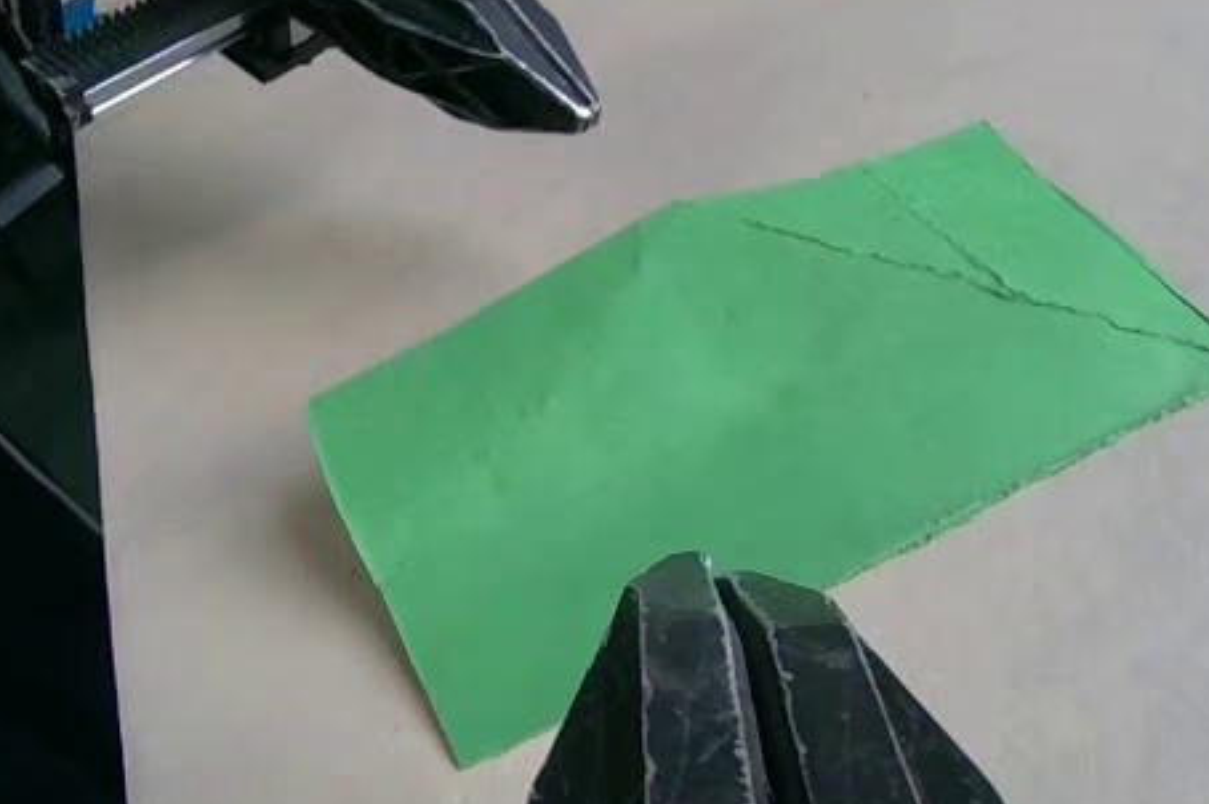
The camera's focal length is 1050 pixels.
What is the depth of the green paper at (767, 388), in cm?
20.2
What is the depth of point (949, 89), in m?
0.25
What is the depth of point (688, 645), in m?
0.07
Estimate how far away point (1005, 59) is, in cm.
24.8
